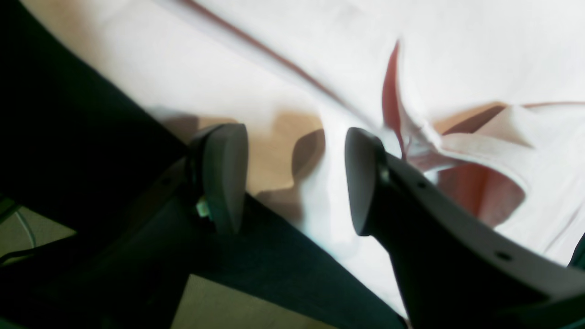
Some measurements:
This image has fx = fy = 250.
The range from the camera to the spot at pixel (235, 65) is 4.5 inches.
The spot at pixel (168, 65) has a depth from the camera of 4.3 inches.
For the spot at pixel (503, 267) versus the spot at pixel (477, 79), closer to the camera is the spot at pixel (503, 267).
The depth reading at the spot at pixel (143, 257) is 2.5 inches.
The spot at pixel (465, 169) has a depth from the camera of 6.2 inches.
